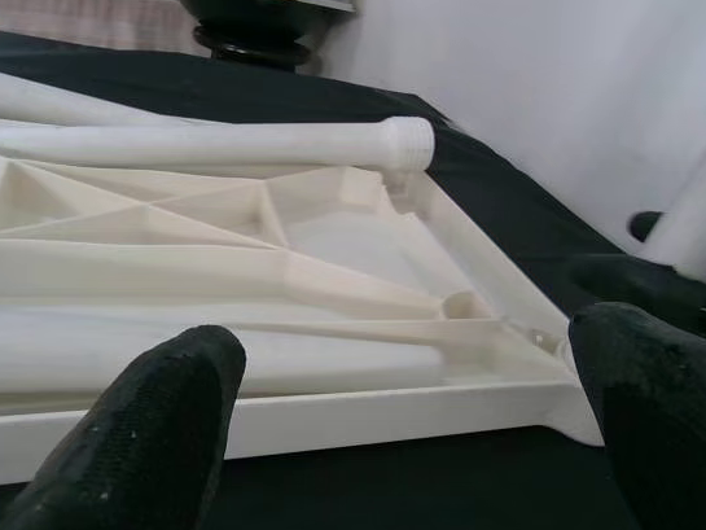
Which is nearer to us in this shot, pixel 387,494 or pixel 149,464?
That's pixel 149,464.
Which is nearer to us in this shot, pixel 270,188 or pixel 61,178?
That's pixel 61,178.
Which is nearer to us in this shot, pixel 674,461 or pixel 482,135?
That's pixel 674,461.
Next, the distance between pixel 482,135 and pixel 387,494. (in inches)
It comes to 26.9 in.
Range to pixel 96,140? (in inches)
About 14.2 in from the camera.
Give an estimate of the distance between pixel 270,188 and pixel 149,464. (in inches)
The distance is about 13.3 in.
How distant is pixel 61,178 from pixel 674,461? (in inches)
Around 14.0 in, point to point.
